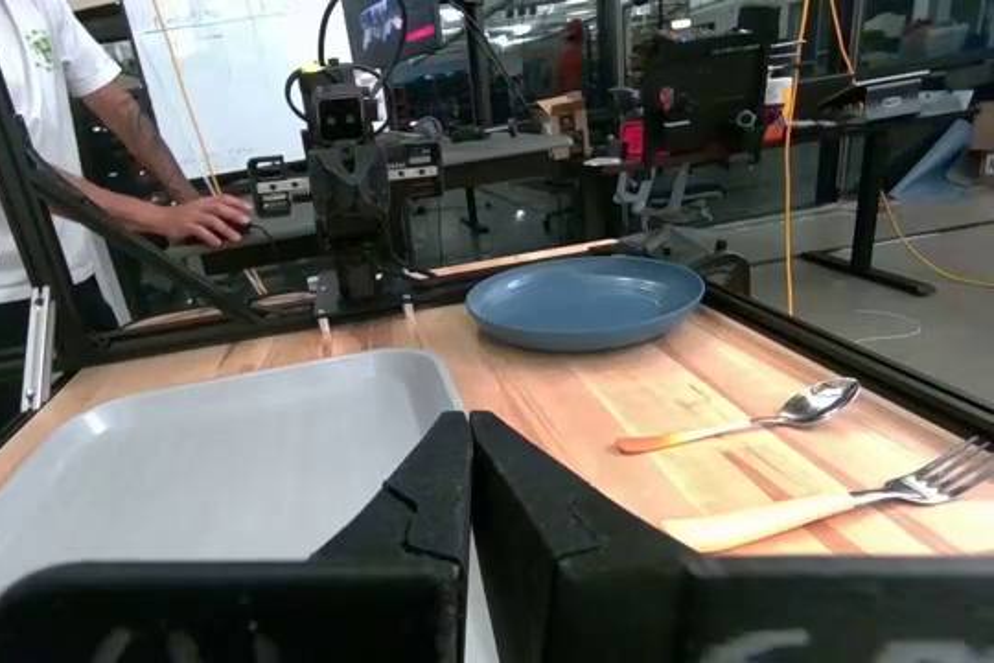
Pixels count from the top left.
[request] If a tool sits on the left side of the spoon at [816, 404] in the camera's view and pushes it sideways, will the spoon at [816, 404] move away from the gripper?
[reply] yes
[request] To get closer to the spoon at [816, 404], which way should the gripper slide sideways in the camera's view, left or right?
[reply] right
[request] If the fork at [959, 470] were pushed sideways toward the image's nearest edge, would it go left or right?
[reply] right
[request] If this photo were rotated 180 degrees, would the fork at [959, 470] end up left of centre?
[reply] yes
